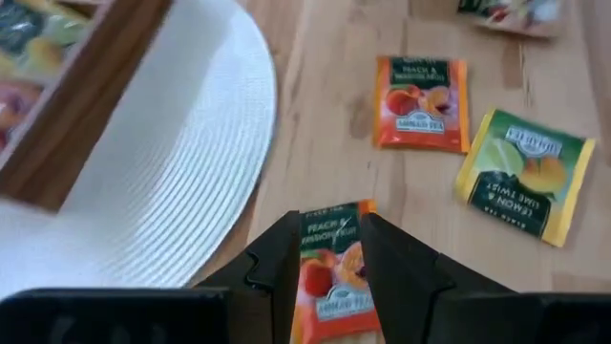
1. Estimate, in the real 3D scene, the distance from the orange peach sachet located at 332,272 to the green-yellow lemon sachet located at 525,176. (in cm)
I get 13 centimetres.
2. What distance separates the orange peach sachet located at 332,272 from the camera (cm)?
It's roughly 19 centimetres from the lens.
3. Camera distance of the green-yellow lemon sachet located at 525,176 (cm)?
Looks like 19 centimetres.
